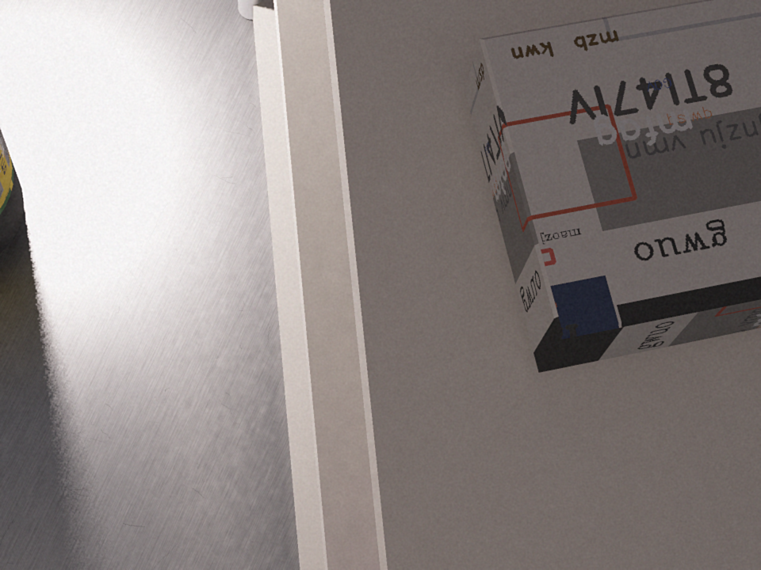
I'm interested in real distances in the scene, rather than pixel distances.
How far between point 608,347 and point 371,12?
0.102 m

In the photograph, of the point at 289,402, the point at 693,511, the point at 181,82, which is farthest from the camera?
the point at 181,82

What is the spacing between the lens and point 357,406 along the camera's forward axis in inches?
23.43

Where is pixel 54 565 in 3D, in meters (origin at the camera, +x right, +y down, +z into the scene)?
(-0.162, 0.140, 0.809)

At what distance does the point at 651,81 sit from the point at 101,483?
1.720 feet

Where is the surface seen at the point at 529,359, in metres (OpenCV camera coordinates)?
(0.034, 0.017, 0.370)

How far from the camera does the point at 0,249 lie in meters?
0.854

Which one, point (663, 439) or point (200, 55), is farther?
point (200, 55)

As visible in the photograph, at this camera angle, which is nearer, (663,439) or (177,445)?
(663,439)

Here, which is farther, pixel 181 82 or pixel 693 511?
pixel 181 82

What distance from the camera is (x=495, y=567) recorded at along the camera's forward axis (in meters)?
0.354

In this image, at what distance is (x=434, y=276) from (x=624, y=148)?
53 millimetres

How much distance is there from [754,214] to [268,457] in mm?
511

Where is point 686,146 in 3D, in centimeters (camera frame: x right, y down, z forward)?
(6.7, -3.1, 35.8)

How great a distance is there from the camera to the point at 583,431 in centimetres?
36.5

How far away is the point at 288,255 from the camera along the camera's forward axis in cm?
85.0

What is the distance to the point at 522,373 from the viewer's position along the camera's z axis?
1.209 ft

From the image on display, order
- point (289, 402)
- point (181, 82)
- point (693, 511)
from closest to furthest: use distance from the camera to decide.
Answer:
point (693, 511) → point (289, 402) → point (181, 82)

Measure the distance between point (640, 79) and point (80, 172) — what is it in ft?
1.830

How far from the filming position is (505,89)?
359 millimetres

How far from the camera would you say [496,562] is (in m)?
0.355

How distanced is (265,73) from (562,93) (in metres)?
0.536

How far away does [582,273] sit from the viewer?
0.347 metres
